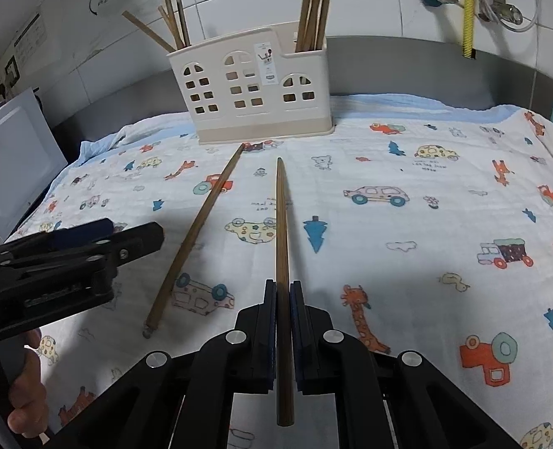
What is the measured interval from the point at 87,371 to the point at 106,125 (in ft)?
1.70

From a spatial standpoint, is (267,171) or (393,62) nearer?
(267,171)

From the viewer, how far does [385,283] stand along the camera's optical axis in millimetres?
148

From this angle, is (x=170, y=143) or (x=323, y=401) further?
(x=170, y=143)

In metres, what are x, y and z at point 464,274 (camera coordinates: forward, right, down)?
(0.137, 0.128, 0.034)

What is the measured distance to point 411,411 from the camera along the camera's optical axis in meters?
0.04

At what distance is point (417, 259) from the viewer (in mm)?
155

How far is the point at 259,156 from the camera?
285 millimetres

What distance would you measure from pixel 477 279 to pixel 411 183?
10.9 cm

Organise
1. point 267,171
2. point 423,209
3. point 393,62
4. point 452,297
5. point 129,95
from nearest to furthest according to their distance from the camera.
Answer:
point 452,297 < point 423,209 < point 267,171 < point 393,62 < point 129,95

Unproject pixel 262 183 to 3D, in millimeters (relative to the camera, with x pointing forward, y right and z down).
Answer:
(246, -14, -40)

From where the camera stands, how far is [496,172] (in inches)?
7.75

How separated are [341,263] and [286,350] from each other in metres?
0.08

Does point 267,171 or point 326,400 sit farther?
point 267,171

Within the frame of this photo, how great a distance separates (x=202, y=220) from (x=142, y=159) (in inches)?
9.05

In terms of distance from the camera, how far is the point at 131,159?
37.4 centimetres

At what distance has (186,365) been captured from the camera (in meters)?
0.07

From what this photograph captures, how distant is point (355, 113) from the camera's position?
0.33 metres

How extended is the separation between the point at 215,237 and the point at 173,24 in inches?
12.10

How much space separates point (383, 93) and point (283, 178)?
10.49 inches

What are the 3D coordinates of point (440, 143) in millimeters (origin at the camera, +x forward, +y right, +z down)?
(248, 196, -98)

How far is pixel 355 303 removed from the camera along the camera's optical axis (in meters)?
0.14

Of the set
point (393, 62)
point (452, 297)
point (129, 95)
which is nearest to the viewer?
point (452, 297)
